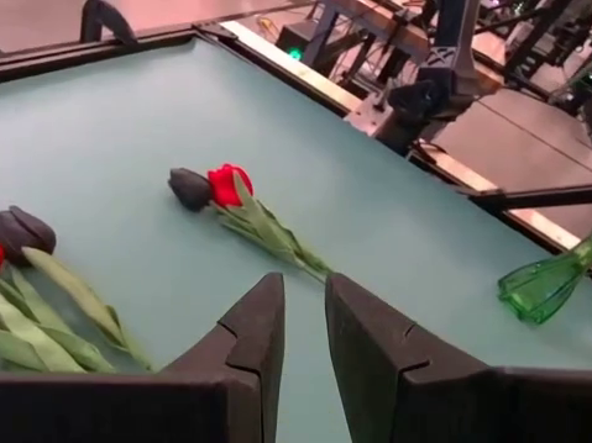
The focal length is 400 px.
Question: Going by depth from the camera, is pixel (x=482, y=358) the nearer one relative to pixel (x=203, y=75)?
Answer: Yes.

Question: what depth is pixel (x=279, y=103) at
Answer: Approx. 24 inches.

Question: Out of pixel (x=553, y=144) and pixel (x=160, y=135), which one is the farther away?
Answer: Pixel (x=553, y=144).

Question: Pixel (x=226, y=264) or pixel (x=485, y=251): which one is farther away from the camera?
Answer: Pixel (x=485, y=251).

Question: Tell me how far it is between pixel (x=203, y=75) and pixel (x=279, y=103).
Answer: Approx. 5 inches.

